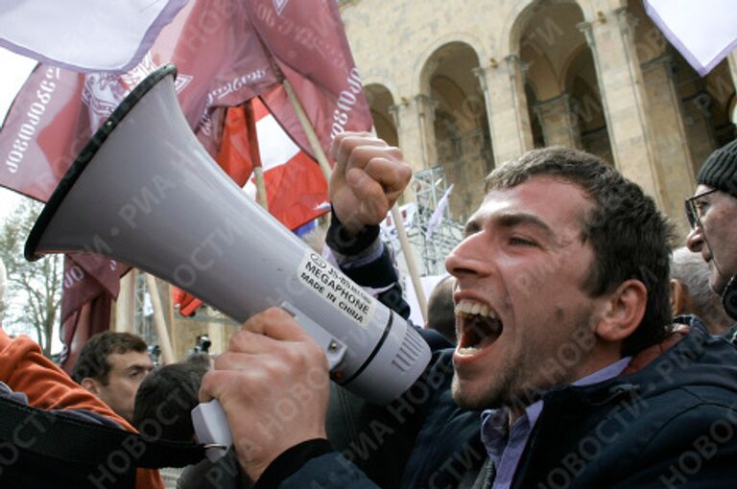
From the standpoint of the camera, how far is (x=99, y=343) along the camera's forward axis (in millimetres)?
4227

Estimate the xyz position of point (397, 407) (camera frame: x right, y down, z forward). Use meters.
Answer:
(0.08, 0.46, 1.78)

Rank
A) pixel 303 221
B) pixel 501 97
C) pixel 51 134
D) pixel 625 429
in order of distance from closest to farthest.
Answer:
pixel 625 429 < pixel 51 134 < pixel 303 221 < pixel 501 97

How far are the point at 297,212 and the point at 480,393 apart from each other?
18.6ft

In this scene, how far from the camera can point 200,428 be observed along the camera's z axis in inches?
49.1

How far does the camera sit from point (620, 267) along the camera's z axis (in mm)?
1624

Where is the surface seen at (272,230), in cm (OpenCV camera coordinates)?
(-23, -3, 151)

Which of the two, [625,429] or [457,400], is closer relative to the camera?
[625,429]

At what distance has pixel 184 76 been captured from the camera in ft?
19.7

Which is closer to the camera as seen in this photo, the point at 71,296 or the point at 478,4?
the point at 71,296

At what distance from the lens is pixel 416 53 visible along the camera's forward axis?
17.8 m

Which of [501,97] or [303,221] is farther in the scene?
[501,97]

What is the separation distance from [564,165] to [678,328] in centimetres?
50

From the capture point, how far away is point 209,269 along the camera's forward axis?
1.44m

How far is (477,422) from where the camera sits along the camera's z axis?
176cm

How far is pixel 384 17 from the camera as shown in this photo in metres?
18.5

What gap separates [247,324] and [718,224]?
1905 millimetres

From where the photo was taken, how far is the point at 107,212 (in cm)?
134

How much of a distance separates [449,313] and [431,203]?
12.7m

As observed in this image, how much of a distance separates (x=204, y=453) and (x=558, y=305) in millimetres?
888

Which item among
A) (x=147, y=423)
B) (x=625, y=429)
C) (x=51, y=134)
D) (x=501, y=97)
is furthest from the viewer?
(x=501, y=97)

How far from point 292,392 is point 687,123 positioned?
74.0 feet

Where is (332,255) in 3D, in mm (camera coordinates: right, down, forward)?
(-107, 33, 1908)
